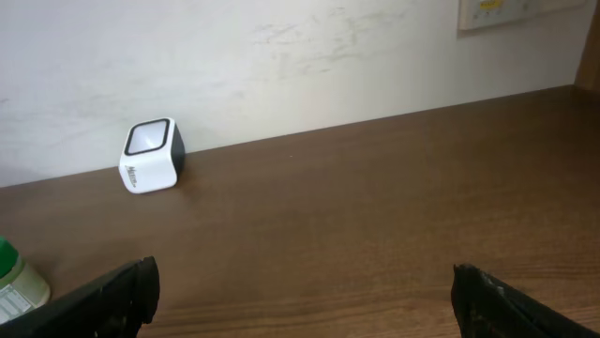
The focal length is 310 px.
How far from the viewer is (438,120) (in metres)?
0.564

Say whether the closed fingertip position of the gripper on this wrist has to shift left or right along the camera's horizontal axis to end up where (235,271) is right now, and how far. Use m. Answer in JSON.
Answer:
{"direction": "left", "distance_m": 0.066}

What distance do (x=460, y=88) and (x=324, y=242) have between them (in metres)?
0.457

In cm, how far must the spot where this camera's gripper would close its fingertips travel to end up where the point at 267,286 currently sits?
22.7

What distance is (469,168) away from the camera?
1.372 feet

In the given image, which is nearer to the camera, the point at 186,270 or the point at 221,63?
the point at 186,270

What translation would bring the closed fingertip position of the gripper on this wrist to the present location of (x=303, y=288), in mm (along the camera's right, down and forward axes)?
(6, 82, 199)

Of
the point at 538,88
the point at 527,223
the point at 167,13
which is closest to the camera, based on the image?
the point at 527,223

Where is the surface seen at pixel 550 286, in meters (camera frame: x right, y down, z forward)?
(0.211, 0.099, 0.251)

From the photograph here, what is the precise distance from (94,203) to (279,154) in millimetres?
333

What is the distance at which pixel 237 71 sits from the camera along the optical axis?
0.565m

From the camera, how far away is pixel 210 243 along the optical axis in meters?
0.376

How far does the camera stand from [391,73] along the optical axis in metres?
0.578

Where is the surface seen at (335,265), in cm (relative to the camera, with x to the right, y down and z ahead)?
(3.9, 10.0, 31.2)

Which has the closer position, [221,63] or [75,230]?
[75,230]

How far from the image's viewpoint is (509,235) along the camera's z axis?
30.6 cm

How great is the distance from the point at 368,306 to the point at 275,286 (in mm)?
92

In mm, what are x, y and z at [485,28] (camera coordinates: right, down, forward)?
(341, -252, 547)

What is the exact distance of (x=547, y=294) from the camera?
9.69 inches

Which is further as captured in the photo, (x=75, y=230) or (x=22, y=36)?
(x=22, y=36)

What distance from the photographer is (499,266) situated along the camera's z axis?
276mm

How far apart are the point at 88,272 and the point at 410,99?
0.596 metres

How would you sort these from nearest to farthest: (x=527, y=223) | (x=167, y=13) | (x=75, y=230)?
(x=527, y=223)
(x=75, y=230)
(x=167, y=13)

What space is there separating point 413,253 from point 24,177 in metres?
0.800

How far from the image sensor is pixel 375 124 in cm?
59.5

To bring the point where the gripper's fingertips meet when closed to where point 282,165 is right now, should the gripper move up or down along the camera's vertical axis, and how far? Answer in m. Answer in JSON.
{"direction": "up", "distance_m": 0.039}

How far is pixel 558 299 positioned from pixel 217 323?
0.287 metres
